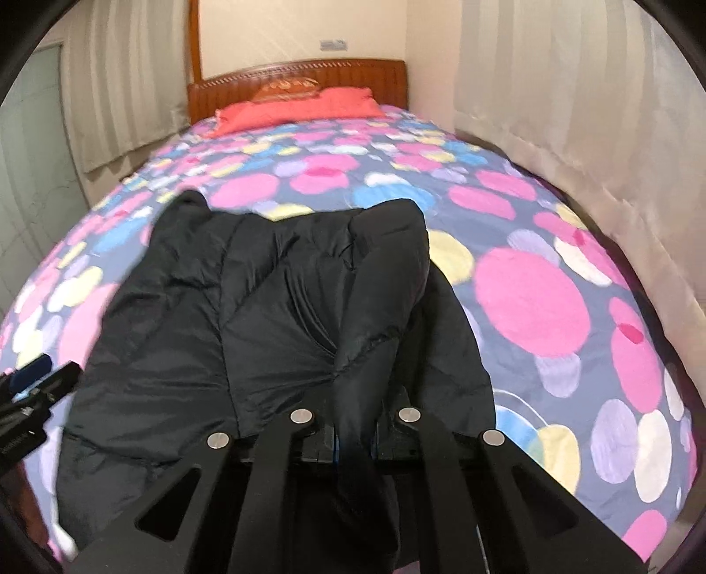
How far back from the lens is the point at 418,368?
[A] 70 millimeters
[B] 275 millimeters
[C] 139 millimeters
[C]
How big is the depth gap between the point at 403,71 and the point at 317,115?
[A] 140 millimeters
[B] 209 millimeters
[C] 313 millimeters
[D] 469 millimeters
[B]
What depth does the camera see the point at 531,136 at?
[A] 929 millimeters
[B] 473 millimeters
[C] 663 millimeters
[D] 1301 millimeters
[B]
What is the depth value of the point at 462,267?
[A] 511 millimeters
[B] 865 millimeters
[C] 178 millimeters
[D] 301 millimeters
[D]
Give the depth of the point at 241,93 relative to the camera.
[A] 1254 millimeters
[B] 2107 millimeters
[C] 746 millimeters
[A]
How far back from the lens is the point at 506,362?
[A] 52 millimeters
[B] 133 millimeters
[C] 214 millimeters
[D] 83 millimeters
[C]
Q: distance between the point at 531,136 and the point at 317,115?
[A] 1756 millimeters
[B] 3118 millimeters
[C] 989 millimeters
[C]
